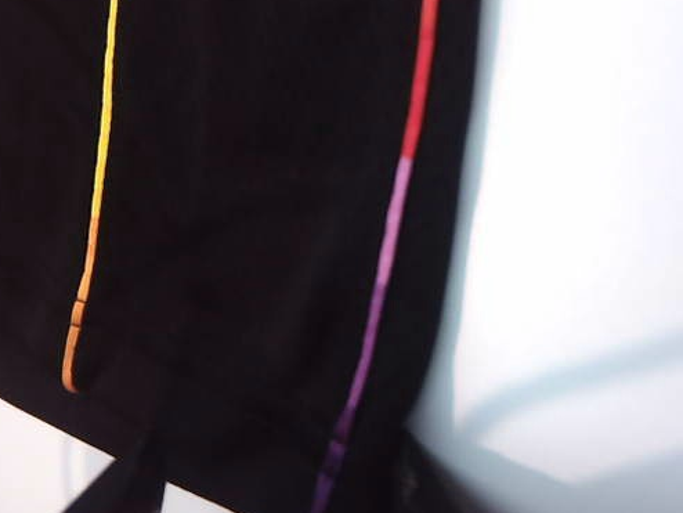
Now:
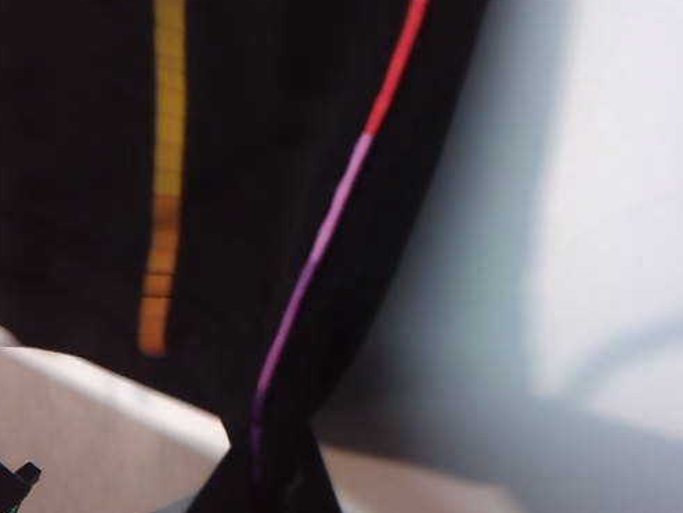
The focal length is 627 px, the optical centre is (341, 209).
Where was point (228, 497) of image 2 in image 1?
on the gripper
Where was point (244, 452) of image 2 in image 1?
on the gripper
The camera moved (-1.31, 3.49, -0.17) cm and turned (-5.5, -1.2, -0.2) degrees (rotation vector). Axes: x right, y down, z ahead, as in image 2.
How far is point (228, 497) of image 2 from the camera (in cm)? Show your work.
In image 1: it moves with the camera, so can't triangulate
Estimated depth ≈ 8.1 cm
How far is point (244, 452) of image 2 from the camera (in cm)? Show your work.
In image 1: it moves with the camera, so can't triangulate
Estimated depth ≈ 8.8 cm
